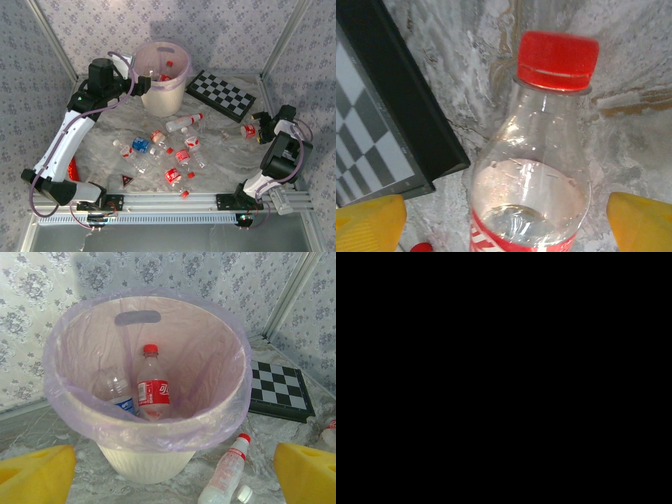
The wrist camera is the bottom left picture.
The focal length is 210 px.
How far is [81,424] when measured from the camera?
210 mm

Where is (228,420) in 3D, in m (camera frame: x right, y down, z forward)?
(0.065, 0.047, 0.231)

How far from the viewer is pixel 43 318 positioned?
1.389 ft

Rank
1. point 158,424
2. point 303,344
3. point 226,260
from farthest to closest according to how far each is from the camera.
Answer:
point 303,344 → point 226,260 → point 158,424

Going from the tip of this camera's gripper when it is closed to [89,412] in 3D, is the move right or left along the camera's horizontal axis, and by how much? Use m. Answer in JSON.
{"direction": "left", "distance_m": 0.084}

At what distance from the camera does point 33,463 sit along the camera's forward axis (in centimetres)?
7.3

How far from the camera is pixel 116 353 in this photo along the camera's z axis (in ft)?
1.393

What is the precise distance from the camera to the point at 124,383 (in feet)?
1.545

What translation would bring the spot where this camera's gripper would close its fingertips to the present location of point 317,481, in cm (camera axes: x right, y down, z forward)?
(4.6, -0.2, -2.7)

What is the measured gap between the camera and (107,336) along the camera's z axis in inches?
15.27

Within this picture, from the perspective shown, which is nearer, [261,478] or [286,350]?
[261,478]

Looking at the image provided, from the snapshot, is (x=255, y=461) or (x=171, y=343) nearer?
(x=171, y=343)

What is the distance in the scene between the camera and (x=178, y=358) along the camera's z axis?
45.3 centimetres

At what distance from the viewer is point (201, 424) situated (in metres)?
0.216

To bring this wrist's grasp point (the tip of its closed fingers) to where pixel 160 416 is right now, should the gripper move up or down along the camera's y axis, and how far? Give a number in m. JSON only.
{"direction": "down", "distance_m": 0.038}

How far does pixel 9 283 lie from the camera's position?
14.04 inches

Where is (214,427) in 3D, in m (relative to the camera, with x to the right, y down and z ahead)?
(0.048, 0.053, 0.223)

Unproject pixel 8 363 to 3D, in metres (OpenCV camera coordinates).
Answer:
(-0.359, -0.033, 0.452)

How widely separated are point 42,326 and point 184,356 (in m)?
0.309

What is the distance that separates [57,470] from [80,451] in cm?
44.5

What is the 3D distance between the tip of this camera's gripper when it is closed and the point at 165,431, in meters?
0.114

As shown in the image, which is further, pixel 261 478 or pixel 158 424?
pixel 261 478

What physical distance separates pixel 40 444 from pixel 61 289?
351 millimetres

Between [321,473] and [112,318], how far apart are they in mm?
370

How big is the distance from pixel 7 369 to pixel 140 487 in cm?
39.7

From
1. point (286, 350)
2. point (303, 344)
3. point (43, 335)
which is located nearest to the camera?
point (43, 335)

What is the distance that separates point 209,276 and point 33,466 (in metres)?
0.582
